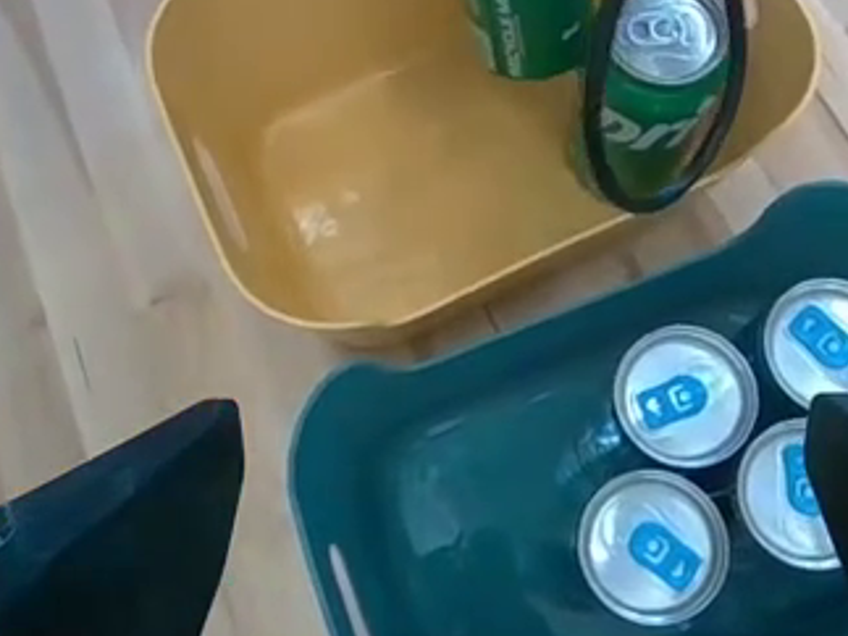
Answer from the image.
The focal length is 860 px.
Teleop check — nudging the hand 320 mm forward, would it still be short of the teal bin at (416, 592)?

no

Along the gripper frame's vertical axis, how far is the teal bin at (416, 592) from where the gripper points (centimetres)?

down 22.6 cm

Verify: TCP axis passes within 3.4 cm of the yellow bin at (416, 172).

no

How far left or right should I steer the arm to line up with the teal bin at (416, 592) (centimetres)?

left 3.4 cm

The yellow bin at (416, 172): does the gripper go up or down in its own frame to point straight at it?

down

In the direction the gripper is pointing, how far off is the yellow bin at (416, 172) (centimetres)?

approx. 37.7 cm

